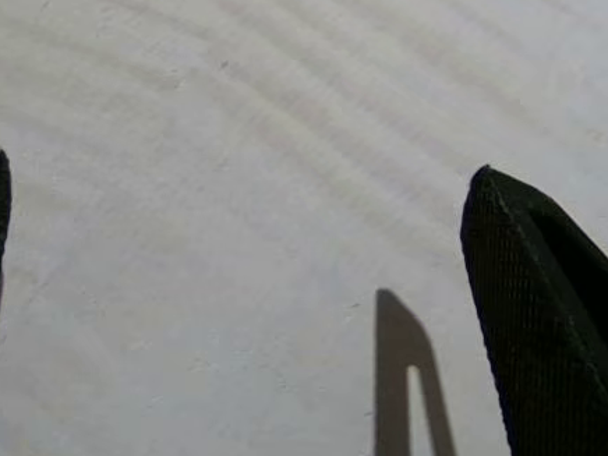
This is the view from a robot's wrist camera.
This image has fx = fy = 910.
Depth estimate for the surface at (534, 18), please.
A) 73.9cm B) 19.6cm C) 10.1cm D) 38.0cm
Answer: B
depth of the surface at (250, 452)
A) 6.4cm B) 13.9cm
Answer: B
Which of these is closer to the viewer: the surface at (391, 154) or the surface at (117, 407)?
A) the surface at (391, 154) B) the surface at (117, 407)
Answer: B
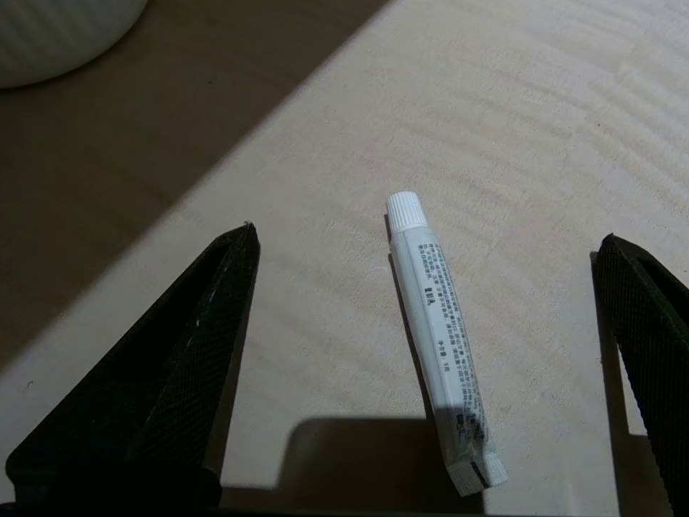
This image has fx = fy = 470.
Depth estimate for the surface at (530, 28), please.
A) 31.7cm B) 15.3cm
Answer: B
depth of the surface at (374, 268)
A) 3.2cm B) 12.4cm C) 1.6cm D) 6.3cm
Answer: B
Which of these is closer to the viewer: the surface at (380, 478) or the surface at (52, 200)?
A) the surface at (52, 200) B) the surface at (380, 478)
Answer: B
